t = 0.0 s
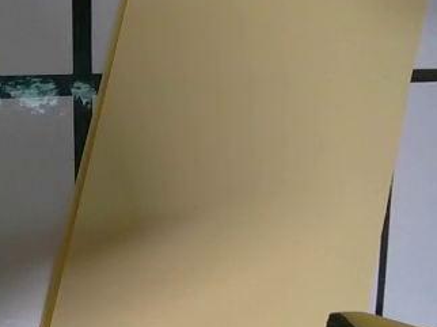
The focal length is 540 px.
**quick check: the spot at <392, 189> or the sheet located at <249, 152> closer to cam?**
The sheet located at <249, 152>

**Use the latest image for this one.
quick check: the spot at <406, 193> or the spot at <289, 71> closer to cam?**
The spot at <289, 71>

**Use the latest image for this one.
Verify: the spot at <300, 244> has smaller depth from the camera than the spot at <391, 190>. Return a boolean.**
True

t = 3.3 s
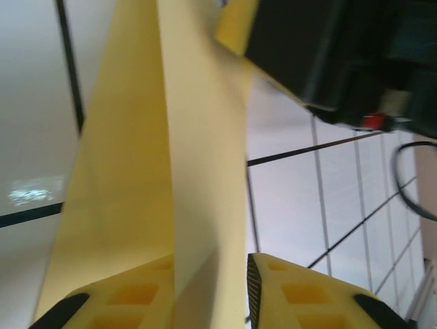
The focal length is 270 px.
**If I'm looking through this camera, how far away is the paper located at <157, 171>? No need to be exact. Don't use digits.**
Fourteen centimetres

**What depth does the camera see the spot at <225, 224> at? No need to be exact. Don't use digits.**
Sixteen centimetres

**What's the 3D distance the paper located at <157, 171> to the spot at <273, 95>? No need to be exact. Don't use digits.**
Twelve centimetres

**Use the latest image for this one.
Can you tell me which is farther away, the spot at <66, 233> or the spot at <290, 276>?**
The spot at <66, 233>

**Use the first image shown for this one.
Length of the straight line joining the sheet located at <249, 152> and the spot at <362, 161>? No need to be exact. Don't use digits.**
Four centimetres

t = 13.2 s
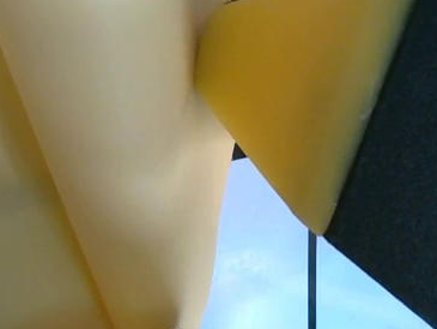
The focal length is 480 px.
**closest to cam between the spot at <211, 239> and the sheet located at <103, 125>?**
The sheet located at <103, 125>

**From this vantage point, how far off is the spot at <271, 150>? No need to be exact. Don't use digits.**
Seven centimetres

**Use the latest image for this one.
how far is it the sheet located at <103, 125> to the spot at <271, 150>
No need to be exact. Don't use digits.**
Three centimetres

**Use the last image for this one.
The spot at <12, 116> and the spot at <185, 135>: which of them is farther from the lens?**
The spot at <185, 135>

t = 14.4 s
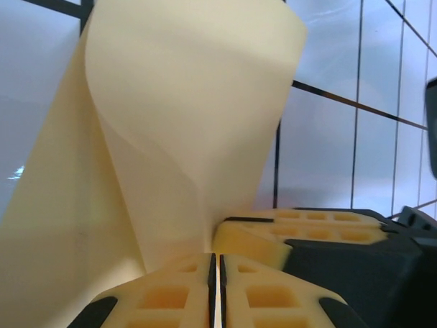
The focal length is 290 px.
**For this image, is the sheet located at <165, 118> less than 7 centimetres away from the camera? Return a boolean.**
False

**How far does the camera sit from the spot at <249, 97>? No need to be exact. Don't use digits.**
Fourteen centimetres

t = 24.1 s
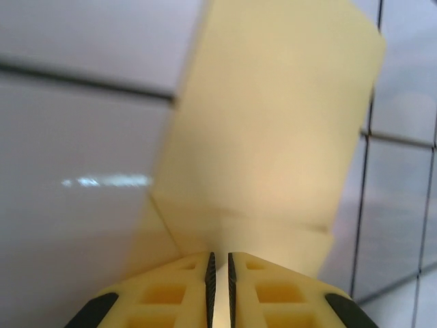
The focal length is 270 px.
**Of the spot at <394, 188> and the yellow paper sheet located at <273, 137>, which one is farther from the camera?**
The spot at <394, 188>

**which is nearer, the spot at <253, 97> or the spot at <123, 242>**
The spot at <123, 242>

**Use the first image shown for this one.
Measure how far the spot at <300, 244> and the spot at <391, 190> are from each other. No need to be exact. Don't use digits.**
Four centimetres

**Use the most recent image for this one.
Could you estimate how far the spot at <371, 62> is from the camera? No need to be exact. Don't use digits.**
Fourteen centimetres

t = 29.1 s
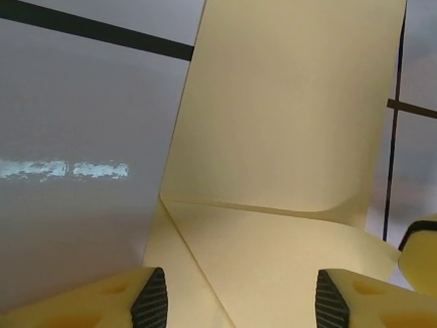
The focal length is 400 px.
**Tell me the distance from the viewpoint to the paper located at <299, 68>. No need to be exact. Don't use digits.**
Thirteen centimetres

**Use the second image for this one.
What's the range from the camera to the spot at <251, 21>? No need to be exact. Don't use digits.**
Twelve centimetres

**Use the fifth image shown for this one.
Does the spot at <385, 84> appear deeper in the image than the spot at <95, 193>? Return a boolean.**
True

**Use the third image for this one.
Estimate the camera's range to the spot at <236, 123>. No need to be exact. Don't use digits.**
Eight centimetres

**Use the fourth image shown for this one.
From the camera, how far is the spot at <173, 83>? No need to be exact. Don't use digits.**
Eleven centimetres

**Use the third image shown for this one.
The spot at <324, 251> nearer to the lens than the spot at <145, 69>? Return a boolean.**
False

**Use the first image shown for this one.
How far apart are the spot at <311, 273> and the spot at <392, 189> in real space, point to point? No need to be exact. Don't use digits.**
Four centimetres

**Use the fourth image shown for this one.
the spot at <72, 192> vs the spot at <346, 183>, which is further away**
The spot at <346, 183>

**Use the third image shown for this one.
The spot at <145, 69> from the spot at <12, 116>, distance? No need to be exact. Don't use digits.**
Two centimetres

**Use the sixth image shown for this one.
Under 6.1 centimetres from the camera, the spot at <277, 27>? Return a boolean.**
False

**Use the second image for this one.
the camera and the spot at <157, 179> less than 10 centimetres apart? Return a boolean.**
False

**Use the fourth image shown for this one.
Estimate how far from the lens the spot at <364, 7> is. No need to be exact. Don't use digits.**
Twenty-two centimetres

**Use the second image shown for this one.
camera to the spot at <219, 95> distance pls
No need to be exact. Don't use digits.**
Sixteen centimetres

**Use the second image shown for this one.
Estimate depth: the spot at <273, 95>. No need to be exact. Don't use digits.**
Twenty-one centimetres

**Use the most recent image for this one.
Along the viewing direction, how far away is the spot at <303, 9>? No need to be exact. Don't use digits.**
Thirteen centimetres

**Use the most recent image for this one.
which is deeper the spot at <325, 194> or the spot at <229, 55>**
The spot at <325, 194>

